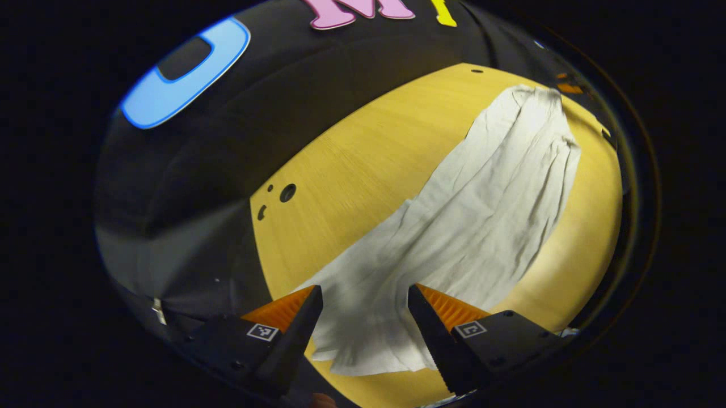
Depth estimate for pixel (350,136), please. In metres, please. 0.409 m
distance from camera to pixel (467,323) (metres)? 0.061 m
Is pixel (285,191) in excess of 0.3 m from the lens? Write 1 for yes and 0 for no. 1
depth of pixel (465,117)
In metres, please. 0.296 m
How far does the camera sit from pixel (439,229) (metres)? 0.196 m
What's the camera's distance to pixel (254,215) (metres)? 0.409 m
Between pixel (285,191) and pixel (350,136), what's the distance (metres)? 0.216 m
